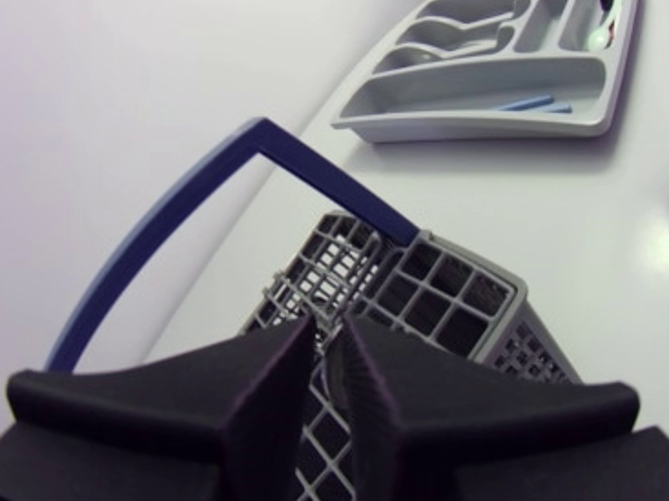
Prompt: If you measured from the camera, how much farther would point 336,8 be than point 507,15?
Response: 34.5 centimetres

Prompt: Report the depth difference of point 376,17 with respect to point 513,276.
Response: 68.9 centimetres

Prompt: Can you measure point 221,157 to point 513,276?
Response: 11.0 centimetres

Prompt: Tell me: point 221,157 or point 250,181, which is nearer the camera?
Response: point 221,157

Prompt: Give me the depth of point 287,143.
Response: 14.6 centimetres

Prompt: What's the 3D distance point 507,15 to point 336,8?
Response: 46.4 centimetres

